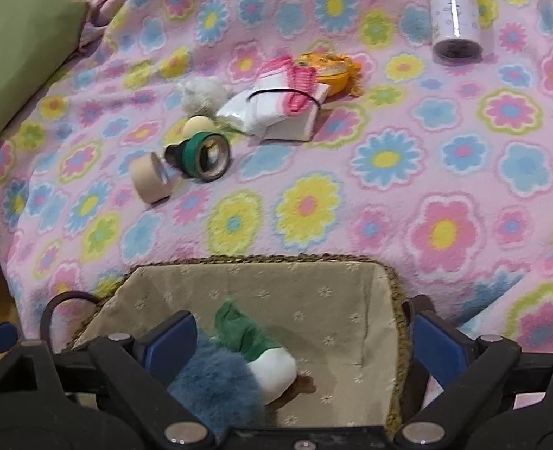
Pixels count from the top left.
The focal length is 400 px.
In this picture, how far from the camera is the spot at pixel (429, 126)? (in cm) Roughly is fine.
37 cm
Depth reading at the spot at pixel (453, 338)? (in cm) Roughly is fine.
10 cm
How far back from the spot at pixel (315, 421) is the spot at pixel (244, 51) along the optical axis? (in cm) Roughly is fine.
29 cm
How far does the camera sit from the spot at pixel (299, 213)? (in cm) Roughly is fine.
34 cm
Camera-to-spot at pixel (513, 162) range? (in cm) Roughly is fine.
30 cm
